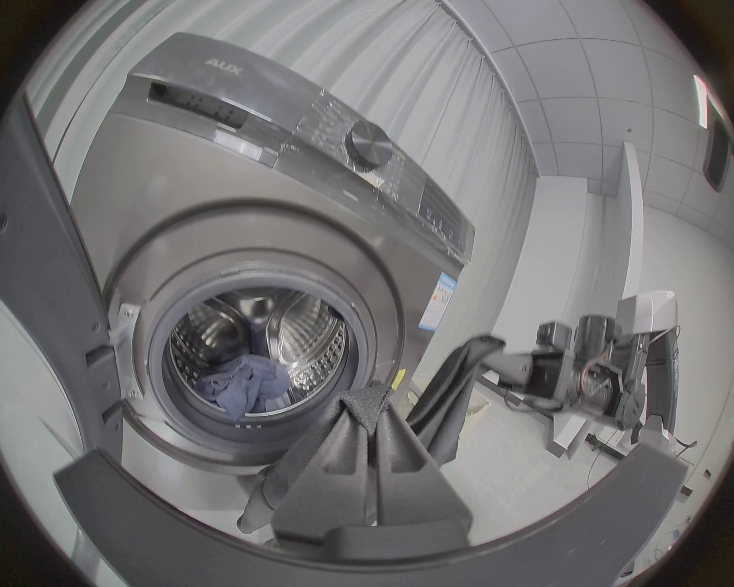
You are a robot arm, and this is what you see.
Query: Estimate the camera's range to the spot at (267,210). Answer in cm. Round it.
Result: 18 cm
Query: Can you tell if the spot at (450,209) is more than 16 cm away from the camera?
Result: yep
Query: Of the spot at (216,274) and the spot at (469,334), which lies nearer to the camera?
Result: the spot at (216,274)
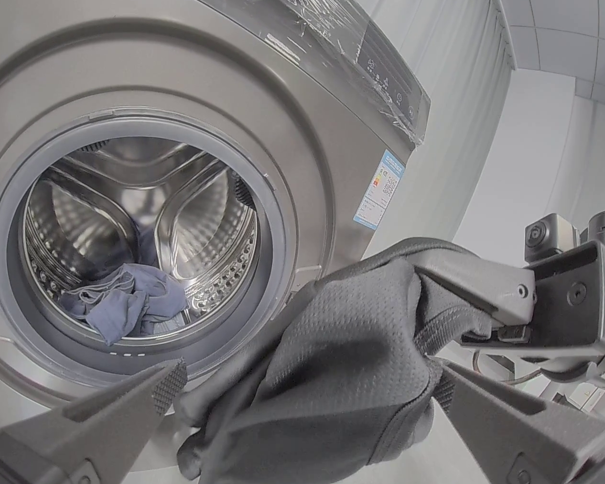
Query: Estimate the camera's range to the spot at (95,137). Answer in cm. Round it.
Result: 14 cm
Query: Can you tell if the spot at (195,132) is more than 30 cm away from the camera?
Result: nope
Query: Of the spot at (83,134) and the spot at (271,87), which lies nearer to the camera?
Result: the spot at (83,134)
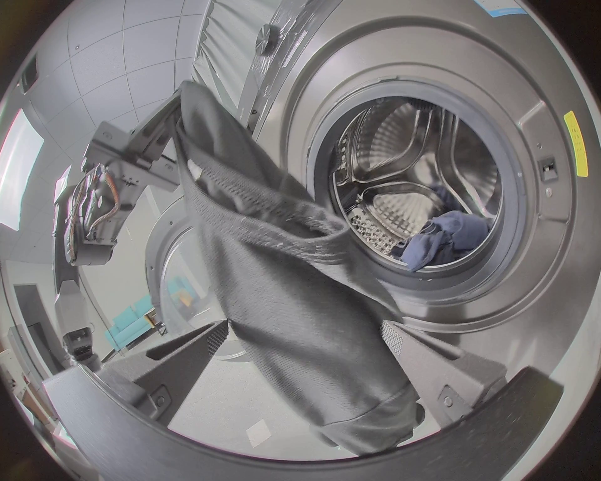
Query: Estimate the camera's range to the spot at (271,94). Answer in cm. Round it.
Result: 22 cm
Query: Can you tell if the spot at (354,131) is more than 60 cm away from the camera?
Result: nope
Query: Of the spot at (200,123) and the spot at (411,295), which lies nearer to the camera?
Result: the spot at (200,123)
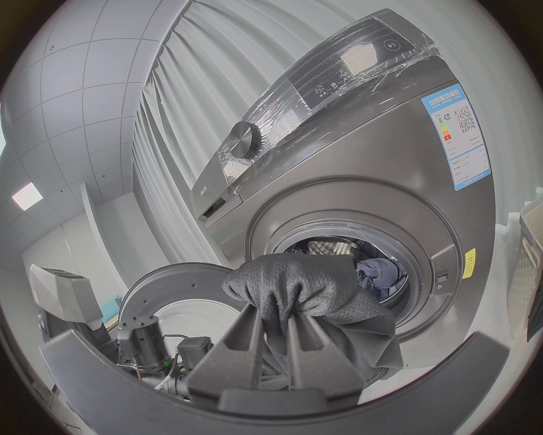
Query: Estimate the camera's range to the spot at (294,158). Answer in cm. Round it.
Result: 19 cm
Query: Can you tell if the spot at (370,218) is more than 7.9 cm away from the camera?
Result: yep
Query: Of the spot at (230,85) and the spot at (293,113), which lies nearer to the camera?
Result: the spot at (293,113)
